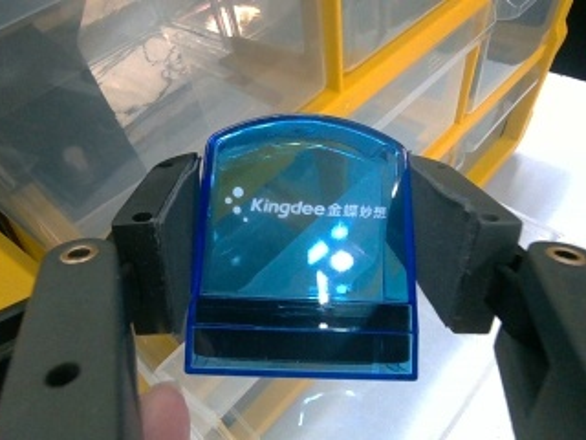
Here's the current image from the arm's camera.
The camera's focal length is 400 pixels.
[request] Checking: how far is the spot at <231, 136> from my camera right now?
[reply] Roughly 10.3 cm.
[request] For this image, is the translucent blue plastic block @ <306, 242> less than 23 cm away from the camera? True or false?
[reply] True
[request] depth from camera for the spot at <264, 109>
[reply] Somewhere near 14.1 cm.
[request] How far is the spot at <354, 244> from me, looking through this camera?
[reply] Looks like 9.8 cm.
